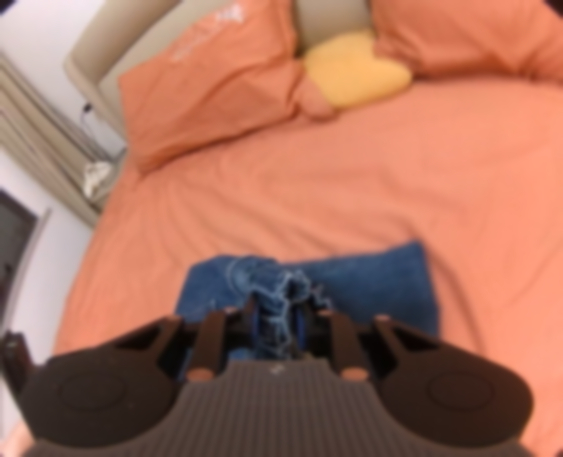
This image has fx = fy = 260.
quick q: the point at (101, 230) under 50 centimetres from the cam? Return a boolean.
False
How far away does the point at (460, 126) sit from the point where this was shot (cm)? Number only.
31.0
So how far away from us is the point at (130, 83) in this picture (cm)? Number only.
63.6
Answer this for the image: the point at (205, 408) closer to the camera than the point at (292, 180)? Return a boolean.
True
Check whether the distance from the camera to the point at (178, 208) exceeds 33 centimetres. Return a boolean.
True
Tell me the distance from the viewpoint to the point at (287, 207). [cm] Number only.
39.9
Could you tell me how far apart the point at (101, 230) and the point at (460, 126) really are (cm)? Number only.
103.8
